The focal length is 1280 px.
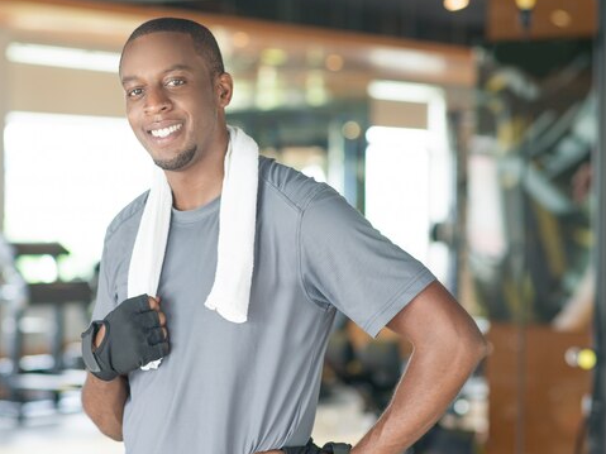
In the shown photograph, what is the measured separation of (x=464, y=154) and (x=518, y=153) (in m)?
0.83

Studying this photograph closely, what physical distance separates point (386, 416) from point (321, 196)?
34 centimetres

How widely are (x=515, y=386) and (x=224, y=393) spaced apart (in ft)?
15.9

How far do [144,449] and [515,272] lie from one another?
4.77 m

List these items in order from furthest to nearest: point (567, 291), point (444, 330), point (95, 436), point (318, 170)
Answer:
point (318, 170) → point (95, 436) → point (567, 291) → point (444, 330)

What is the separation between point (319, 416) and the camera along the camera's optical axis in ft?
23.0

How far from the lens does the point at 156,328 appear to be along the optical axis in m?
1.85

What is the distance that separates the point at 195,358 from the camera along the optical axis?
6.06ft

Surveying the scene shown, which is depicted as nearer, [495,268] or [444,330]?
[444,330]

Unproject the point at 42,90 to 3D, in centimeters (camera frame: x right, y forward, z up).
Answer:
(-180, 883, 94)

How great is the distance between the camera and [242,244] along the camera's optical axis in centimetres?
183

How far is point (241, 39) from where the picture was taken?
8.66 metres

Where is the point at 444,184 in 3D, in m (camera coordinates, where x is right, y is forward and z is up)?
(0.86, 7.76, 0.26)

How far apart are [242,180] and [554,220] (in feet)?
15.3

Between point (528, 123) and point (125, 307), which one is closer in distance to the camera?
point (125, 307)

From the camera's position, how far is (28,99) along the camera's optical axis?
28.8ft

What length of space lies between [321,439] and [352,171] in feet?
7.77

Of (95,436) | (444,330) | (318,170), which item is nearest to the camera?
(444,330)

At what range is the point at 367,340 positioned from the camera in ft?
23.6

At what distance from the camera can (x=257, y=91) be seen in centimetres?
896

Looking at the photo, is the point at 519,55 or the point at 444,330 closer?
the point at 444,330

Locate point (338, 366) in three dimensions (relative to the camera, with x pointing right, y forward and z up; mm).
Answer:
(184, 6648, -722)

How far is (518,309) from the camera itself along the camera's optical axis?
6.45m
